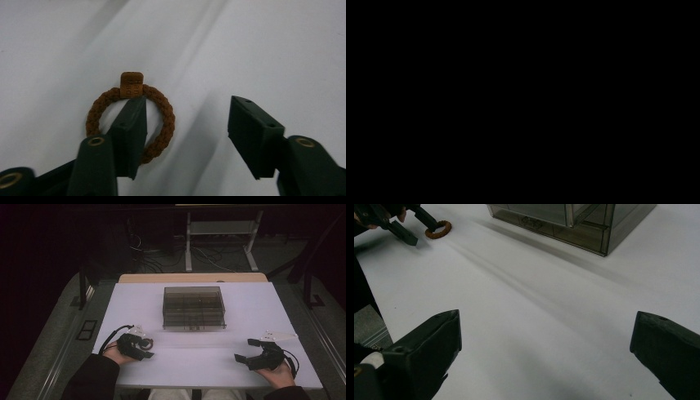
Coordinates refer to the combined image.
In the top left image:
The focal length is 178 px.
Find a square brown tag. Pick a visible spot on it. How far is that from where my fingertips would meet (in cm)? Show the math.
Where the fingertips would meet: pixel (187, 110), depth: about 11.4 cm
Square brown tag: pixel (132, 84), depth: about 11.7 cm
Forward = object depth - fingertip depth = 11.7 - 11.4 = 0.3 cm
Right of the fingertips: about -3.7 cm
Down from the fingertips: about -1.6 cm
Distance = sqrt(forward^2 + right^2 + down^2) = sqrt(0.3^2 + (-3.7)^2 + (-1.6)^2) = 4.0 cm
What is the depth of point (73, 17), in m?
0.138
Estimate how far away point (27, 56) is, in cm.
12.4
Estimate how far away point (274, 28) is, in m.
0.159
